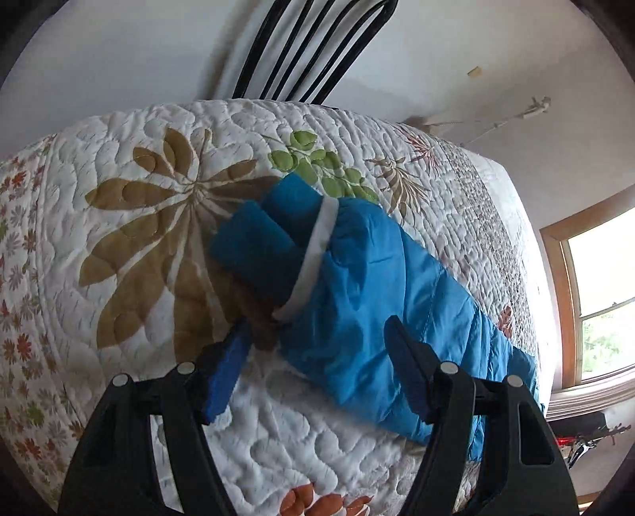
Looking through the camera, point (225,393) is about 76 millimetres away.
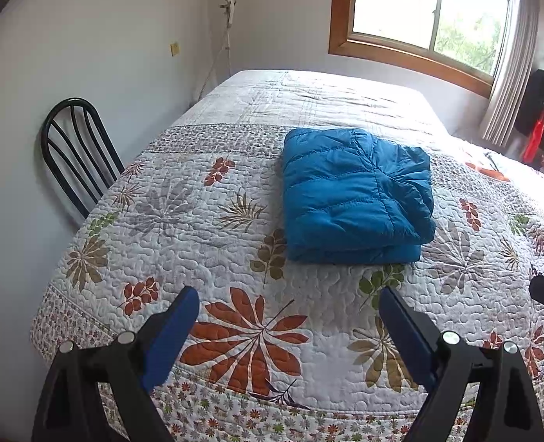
Looking through the camera, point (376,379) is about 238 millimetres away.
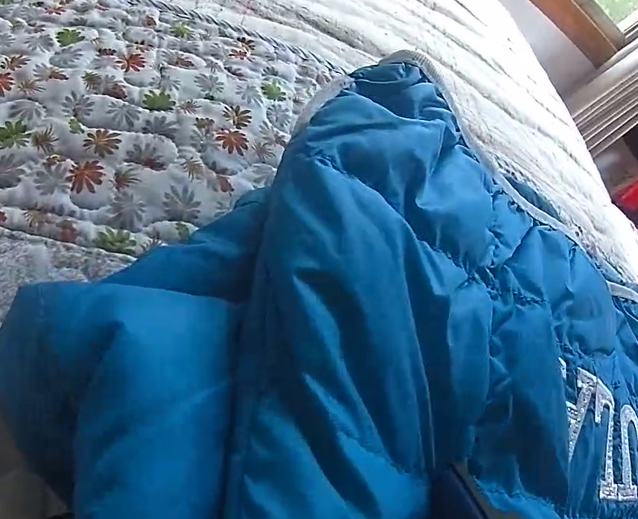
Looking through the camera, point (325,362) is about 89 millimetres away.
